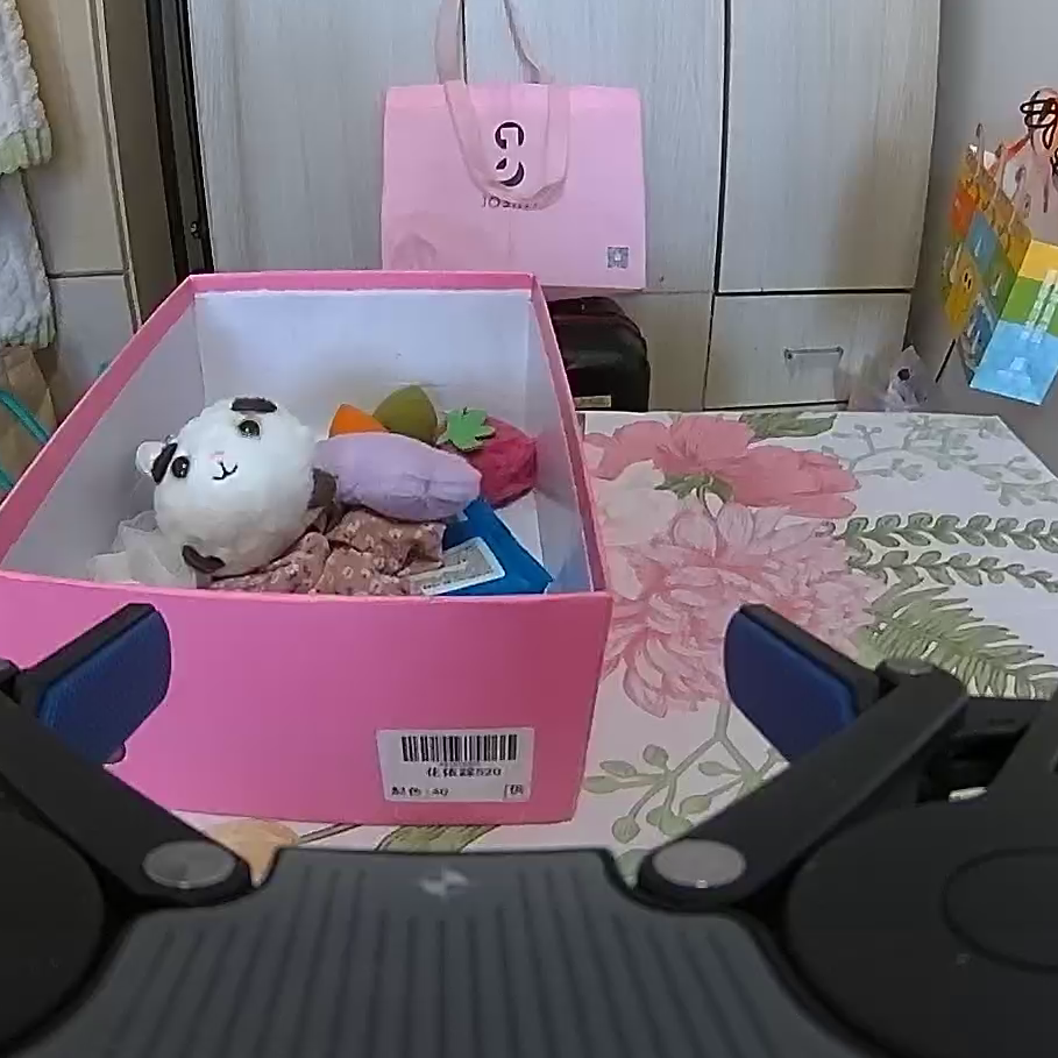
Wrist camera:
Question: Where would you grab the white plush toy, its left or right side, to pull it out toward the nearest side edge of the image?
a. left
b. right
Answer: a

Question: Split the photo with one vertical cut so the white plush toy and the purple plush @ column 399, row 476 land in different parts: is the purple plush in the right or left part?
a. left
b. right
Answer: b

